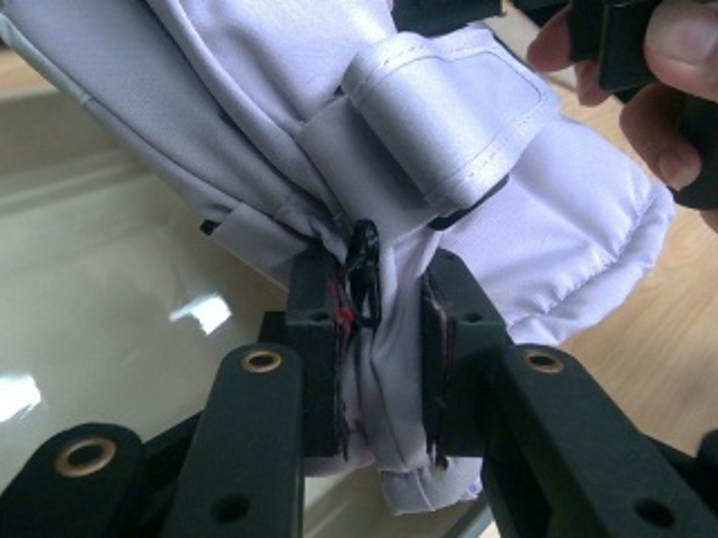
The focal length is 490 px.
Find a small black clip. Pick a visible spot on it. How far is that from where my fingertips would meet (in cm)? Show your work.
Where the fingertips would meet: pixel (369, 301), depth ~ 11.4 cm
Small black clip: pixel (362, 263), depth ~ 9.1 cm
Ahead = object depth - fingertip depth = 9.1 - 11.4 = -2.3 cm
Right of the fingertips ~ -0.3 cm
Down from the fingertips ~ -0.9 cm
Straight-line distance = sqrt(ahead**2 + right**2 + down**2) = sqrt((-2.3)**2 + (-0.3)**2 + (-0.9)**2) = 2.5 cm
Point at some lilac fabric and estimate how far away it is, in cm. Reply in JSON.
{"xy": [313, 119], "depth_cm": 9.2}
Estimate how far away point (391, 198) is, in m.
0.093
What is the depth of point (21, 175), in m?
0.256
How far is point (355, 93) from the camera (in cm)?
8.7
